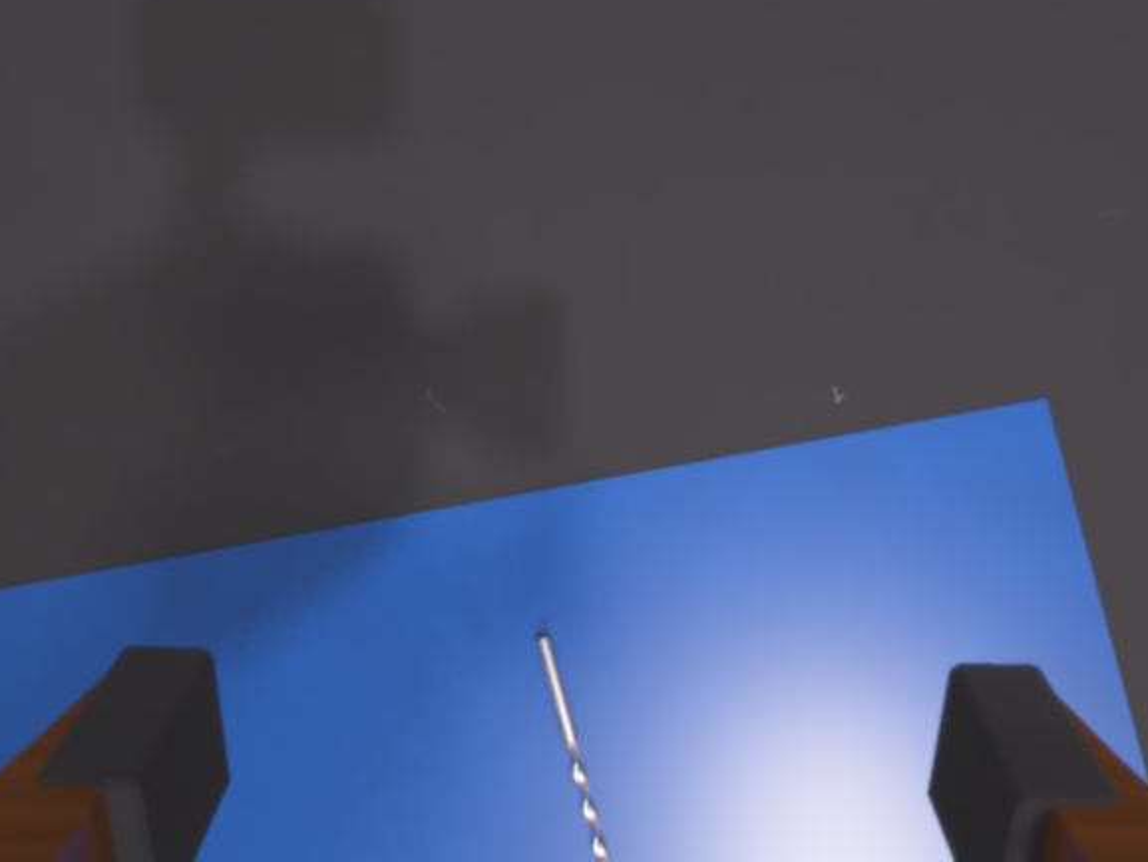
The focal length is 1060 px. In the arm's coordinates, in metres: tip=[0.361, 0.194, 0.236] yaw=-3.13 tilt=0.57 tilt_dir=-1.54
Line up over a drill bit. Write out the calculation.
Drill bit: pixel (572, 743)
Where the gripper would land: (591, 634)
Error right in the picture ~ -0.004 m
Error up in the picture ~ -0.026 m
Picture right, in the arm's axes = (cos(yaw), sin(yaw)) = (cos(-3.13), sin(-3.13)) = (-1.000, -0.012)
Picture up, in the arm's axes = (-sin(yaw), cos(yaw)) = (0.012, -1.000)
Move = error right * picture right + error up * picture up = -0.004 * (-1.000, -0.012) + (-0.026) * (0.012, -1.000) = (0.004, 0.026) m
Target = tip + move = (0.361, 0.194) + (0.004, 0.026) = (0.365, 0.220) m
Length of the move = sqrt(0.004**2 + 0.026**2) = 0.026 m
Already lined up (within 0.02 m)? 0.026 >= 0.02, so no
